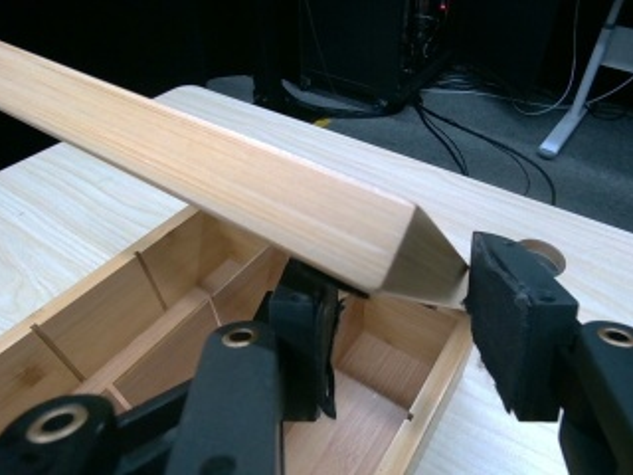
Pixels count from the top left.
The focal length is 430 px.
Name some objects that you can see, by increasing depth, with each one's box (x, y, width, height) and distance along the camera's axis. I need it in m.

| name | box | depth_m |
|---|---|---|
| grey metal desk leg | [538, 0, 85, 158] | 1.674 |
| black cable | [413, 99, 56, 77] | 1.688 |
| black computer tower | [299, 0, 156, 105] | 1.728 |
| black cable | [586, 103, 43, 18] | 1.957 |
| black computer tower | [459, 0, 101, 93] | 1.972 |
| black cable | [431, 65, 67, 26] | 2.155 |

